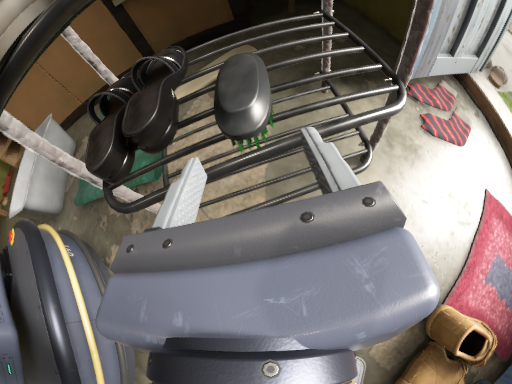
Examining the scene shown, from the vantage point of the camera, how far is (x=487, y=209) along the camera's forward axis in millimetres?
285

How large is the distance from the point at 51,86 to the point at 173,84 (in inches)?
38.52

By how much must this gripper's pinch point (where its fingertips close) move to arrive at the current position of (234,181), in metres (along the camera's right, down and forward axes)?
(-0.044, 0.006, 0.305)

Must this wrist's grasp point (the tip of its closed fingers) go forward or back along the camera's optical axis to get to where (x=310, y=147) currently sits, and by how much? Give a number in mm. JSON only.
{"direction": "back", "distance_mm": 36}

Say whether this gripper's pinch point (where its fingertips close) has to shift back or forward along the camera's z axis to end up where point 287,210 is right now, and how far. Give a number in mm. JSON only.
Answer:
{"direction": "back", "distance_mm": 87}

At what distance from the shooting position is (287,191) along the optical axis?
42.6 centimetres

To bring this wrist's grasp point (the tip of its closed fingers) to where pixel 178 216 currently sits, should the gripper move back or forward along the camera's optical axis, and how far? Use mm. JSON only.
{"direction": "back", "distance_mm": 45}

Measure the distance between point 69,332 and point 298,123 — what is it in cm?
67.1

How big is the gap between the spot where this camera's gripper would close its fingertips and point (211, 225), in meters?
0.093

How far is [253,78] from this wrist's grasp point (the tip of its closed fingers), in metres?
0.075

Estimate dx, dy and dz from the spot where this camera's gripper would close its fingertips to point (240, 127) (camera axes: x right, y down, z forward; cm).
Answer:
(-0.9, -2.4, 1.1)

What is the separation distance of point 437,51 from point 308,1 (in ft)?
2.523

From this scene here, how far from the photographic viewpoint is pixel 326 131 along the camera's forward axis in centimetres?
18.6

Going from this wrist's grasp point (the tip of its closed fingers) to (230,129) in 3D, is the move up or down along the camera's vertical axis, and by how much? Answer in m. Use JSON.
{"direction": "up", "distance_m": 0.023}

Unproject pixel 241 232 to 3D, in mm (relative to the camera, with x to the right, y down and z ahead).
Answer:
(-5, 13, 65)

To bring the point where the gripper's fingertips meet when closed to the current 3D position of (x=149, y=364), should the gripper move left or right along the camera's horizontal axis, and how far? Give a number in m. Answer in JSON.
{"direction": "left", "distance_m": 0.022}

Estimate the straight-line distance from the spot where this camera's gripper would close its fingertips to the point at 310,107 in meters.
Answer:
0.098

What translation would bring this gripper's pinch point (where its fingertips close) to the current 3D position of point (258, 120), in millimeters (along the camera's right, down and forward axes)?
(6, -30, 11)

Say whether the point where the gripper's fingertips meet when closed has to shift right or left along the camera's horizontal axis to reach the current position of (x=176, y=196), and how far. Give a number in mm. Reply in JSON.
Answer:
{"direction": "left", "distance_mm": 43}

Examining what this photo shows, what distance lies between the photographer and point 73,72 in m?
0.548
